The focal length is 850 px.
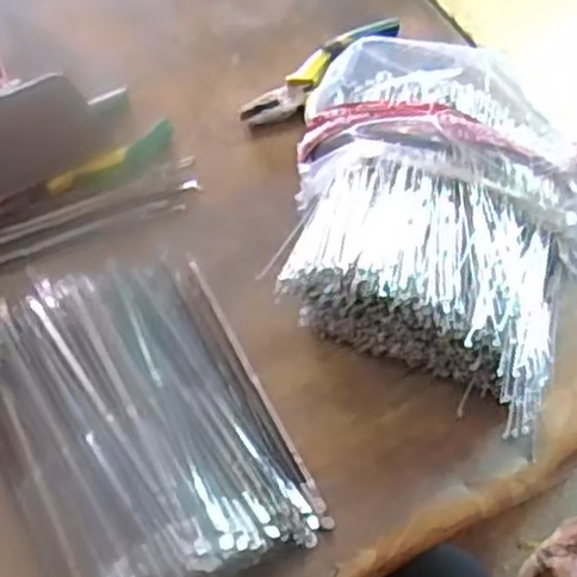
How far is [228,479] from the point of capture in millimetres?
428

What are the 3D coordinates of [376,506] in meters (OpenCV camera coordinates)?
(0.048, 0.120, 0.460)

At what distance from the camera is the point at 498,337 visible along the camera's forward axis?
1.492 feet

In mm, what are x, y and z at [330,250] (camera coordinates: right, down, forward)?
(24, -21, 477)

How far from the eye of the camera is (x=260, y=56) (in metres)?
0.658

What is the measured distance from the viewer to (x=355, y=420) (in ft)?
1.606

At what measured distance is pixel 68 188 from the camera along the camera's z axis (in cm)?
55.2

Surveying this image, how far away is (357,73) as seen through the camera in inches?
22.36

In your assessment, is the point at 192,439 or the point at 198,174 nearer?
the point at 192,439

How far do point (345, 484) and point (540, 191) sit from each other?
0.214 metres

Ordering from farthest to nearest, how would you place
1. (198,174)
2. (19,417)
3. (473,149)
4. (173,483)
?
(198,174) → (473,149) → (19,417) → (173,483)

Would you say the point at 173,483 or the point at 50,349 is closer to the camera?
the point at 173,483

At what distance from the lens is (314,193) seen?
53.5 cm

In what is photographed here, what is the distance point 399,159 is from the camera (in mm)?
512

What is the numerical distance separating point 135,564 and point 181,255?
197 mm

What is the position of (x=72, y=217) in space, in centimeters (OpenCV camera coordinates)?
(-13.6, -4.4, 54.8)

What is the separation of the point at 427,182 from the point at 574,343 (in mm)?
143

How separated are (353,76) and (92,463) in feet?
0.987

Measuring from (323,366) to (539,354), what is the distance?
0.413ft

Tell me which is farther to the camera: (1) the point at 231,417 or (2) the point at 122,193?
(2) the point at 122,193

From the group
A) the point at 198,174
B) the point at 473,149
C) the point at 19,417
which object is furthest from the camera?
the point at 198,174

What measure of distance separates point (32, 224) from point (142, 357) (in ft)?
0.432

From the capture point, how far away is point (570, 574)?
0.576 m
